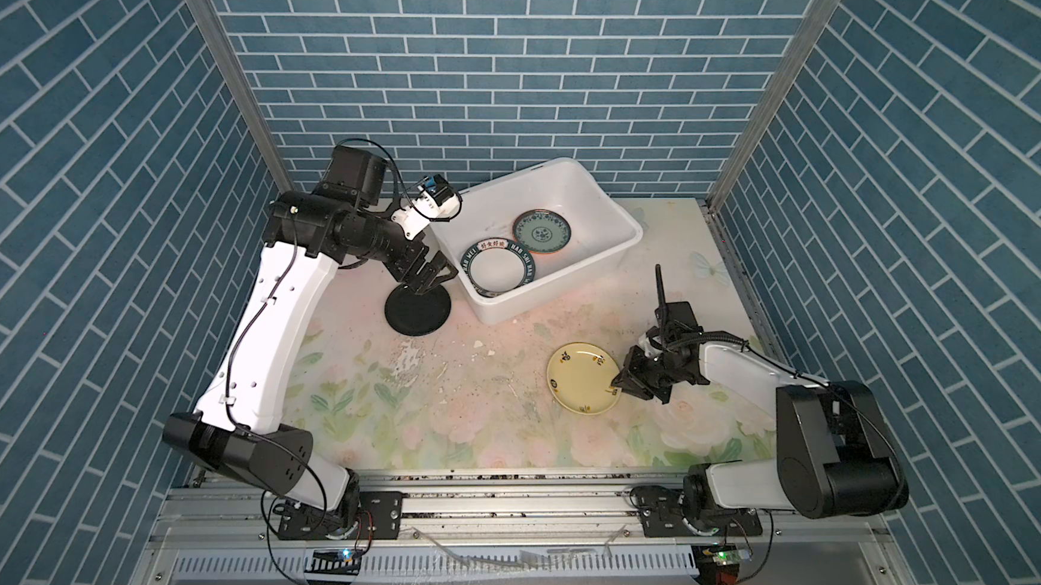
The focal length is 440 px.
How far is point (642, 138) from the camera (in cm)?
111.2
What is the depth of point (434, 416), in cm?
86.3
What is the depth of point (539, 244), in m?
1.129
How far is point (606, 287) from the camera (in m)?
1.062
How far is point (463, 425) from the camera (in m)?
0.847
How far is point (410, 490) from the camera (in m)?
0.789
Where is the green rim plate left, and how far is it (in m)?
(495, 268), 1.068 m
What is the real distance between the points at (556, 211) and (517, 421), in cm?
57.1
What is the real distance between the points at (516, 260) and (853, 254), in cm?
66.1
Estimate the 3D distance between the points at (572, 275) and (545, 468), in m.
0.368
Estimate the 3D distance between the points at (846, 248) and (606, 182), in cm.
55.4
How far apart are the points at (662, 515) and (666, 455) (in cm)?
10.6
